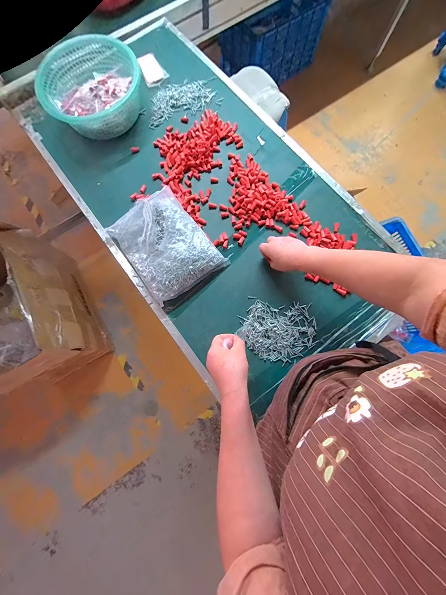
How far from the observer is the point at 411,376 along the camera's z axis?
0.220m

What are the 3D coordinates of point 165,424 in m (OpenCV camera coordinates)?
(-0.308, 0.678, 1.231)

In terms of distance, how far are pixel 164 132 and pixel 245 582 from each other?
941 mm

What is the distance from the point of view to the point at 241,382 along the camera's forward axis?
1.231ft

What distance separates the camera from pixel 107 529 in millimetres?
1085

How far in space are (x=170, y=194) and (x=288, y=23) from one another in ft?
5.576

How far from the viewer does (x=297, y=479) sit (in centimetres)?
22.5

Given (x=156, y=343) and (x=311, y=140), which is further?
(x=311, y=140)

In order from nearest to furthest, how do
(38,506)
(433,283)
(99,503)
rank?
(433,283)
(99,503)
(38,506)

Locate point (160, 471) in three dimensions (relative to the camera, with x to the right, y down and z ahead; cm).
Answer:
(-32.3, 89.3, 118.6)

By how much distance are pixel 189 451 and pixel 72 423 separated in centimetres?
64.0

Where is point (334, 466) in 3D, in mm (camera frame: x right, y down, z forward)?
(100, 152, 207)

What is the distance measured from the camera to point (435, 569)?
12.6cm

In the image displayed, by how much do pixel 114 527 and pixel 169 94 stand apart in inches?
70.37

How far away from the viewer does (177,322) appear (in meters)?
0.575

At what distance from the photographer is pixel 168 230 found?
564mm

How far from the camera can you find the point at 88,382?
49.10 inches

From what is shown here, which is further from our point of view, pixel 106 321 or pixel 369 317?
pixel 106 321

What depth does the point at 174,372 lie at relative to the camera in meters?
1.250

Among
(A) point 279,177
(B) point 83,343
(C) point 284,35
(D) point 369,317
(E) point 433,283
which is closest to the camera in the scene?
(E) point 433,283

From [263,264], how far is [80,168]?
60.9 centimetres

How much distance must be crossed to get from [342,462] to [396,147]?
6.682 feet
